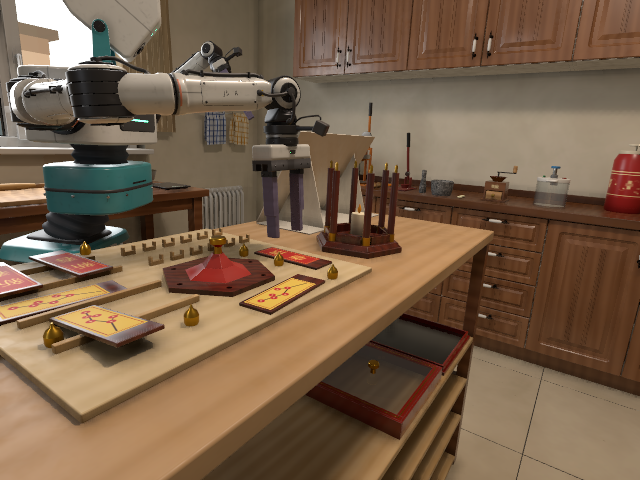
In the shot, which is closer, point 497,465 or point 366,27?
point 497,465

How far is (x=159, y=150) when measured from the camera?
2.67 metres

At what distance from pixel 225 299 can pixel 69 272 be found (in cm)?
26.2

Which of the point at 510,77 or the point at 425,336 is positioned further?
the point at 510,77

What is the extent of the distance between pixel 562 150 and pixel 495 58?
25.01 inches

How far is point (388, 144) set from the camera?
2.75 meters

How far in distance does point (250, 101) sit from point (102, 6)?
56.4 cm

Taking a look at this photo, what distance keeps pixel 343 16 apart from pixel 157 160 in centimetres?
151.8

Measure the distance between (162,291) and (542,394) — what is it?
186.5cm

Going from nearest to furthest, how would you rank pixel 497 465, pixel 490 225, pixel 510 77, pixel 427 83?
pixel 497 465, pixel 490 225, pixel 510 77, pixel 427 83

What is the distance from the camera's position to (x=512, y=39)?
77.77 inches

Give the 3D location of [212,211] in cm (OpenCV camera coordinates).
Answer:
(-80.6, -21.4, 297.7)

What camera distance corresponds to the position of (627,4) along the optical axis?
67.46 inches

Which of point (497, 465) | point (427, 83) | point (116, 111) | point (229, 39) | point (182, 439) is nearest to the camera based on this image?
point (182, 439)

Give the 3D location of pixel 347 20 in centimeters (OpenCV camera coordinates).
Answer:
(17.0, -135.6, 245.3)

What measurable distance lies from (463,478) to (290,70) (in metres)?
2.85

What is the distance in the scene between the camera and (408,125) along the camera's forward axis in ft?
8.68

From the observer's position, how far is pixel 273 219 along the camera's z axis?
764 mm

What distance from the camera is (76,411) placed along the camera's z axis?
1.116ft

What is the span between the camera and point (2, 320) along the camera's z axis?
48.1 centimetres

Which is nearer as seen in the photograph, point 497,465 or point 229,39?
point 497,465

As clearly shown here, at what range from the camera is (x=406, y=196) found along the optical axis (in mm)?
2221

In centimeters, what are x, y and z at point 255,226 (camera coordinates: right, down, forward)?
(-18.3, -3.8, 112.4)
